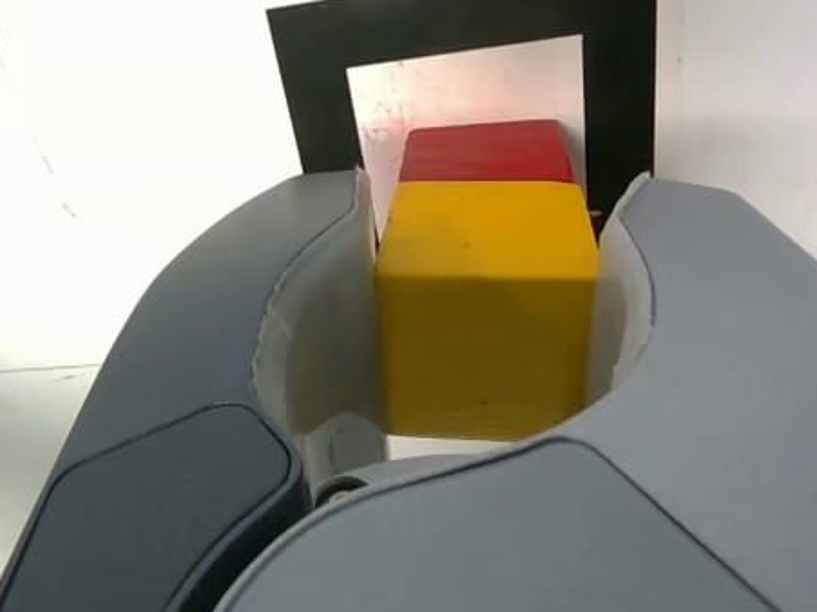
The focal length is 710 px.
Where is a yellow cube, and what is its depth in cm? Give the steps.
Location: (488, 265)
Edge pixels: (379, 309), (589, 309)
Size in pixels = 589 − 379 = 210 px
True size ≈ 3.6 cm
Distance from the camera = focal length × true size / size in pixels = 710 × 3.6 / 210 = 12.2 cm
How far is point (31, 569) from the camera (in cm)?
6.3
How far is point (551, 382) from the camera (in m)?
0.125
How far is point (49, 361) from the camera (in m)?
0.252
